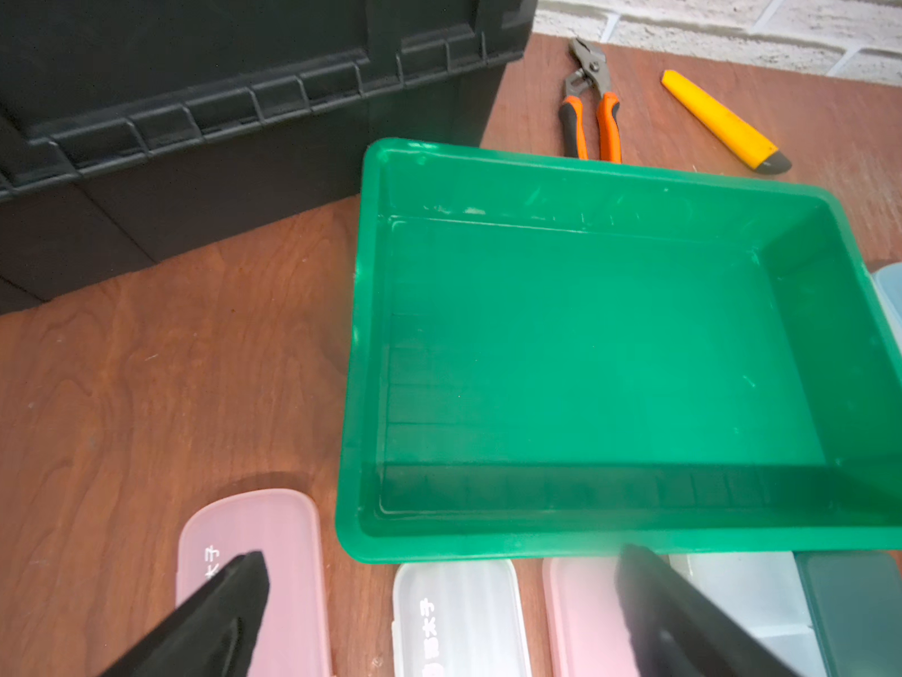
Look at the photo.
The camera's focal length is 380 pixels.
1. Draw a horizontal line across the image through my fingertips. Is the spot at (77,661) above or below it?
below
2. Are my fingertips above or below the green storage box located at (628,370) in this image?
below
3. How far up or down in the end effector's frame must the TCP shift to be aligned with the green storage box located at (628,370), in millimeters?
down 57
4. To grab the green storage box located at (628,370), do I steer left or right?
right
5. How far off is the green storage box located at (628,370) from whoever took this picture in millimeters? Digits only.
290
